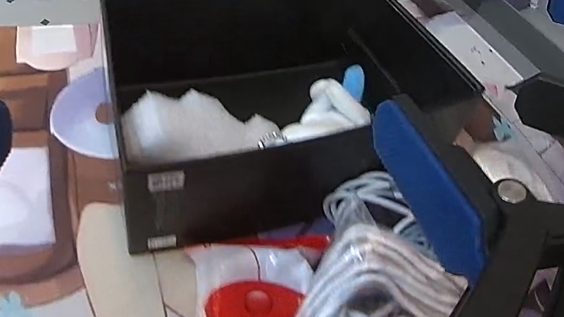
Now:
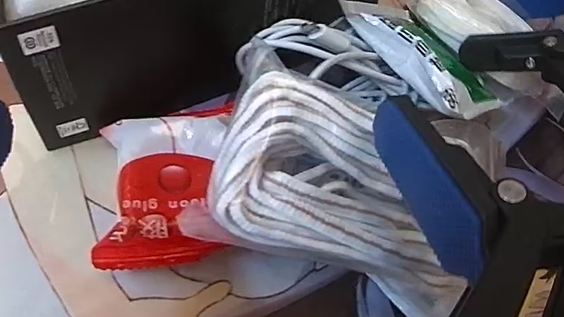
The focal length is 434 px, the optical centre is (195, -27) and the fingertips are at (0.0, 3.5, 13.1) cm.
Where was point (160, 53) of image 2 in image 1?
[262, 193]
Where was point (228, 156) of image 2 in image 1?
[319, 298]
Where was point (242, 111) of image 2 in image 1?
[335, 260]
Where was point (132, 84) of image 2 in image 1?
[227, 213]
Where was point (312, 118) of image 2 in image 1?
[393, 270]
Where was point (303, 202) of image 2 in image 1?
out of view
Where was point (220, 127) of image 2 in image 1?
[301, 260]
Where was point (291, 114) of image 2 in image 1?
[378, 267]
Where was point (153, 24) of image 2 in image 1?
[262, 170]
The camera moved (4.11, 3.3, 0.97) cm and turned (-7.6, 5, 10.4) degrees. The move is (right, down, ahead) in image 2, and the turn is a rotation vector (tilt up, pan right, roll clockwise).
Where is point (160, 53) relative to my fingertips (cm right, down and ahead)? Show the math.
In image 1: (262, 193)
Lens distortion: too large to triangulate
Estimated depth: about 16.4 cm
Right of the camera = (x - centre x) * depth / focal length = (160 - 195) * 16.4 / 434 = -1.3 cm
Down from the camera = (y - centre y) * depth / focal length = (53 - (-27)) * 16.4 / 434 = 3.0 cm
From the fingertips = (right, down, depth) - fingertips = (-1.3, 3.0, 16.4) - (0.0, 3.5, 13.1) = (-1.3, -0.5, 3.3) cm
If I closed now, would that point be between the fingertips? no
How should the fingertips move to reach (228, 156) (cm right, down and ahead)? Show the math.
In image 1: (319, 298)
Lens distortion: too large to triangulate
Estimated depth: about 12.1 cm
Right of the camera: about 1.0 cm
Down from the camera: about 5.5 cm
From the fingertips = (right, down, depth) - fingertips = (1.0, 5.5, 12.1) - (0.0, 3.5, 13.1) = (1.0, 2.0, -1.0) cm
If I closed now, would that point be between the fingertips? maybe
